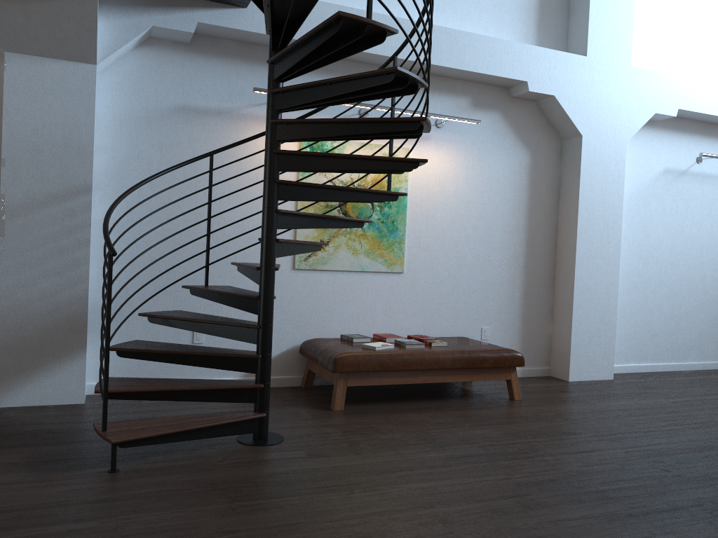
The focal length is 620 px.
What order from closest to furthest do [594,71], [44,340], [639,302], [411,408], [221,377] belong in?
[44,340]
[411,408]
[221,377]
[594,71]
[639,302]

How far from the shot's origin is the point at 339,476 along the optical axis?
342 centimetres

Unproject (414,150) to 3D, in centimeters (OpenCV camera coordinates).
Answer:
(54, -114, 599)

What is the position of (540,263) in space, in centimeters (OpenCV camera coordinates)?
(193, -6, 662)

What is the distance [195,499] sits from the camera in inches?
119

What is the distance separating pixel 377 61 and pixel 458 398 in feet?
10.3

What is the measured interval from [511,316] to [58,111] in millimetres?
4575

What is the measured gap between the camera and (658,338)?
7318mm

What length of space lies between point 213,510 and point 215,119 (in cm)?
341

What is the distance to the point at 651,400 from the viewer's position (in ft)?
18.8

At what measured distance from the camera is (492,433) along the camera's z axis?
14.4ft

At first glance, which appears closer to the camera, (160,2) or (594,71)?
(160,2)

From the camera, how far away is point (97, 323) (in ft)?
16.3

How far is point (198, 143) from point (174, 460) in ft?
9.00

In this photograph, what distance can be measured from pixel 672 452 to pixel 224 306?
359cm

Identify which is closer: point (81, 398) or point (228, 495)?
point (228, 495)

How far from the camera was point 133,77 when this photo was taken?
501 cm

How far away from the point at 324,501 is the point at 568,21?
18.8 feet

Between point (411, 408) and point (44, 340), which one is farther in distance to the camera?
point (411, 408)

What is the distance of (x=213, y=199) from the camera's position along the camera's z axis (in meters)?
4.77

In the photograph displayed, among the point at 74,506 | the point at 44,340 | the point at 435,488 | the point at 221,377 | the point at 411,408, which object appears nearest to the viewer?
the point at 74,506

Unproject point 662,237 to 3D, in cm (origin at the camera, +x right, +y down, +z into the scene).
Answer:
(354, -37, 727)

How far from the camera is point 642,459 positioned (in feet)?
13.0
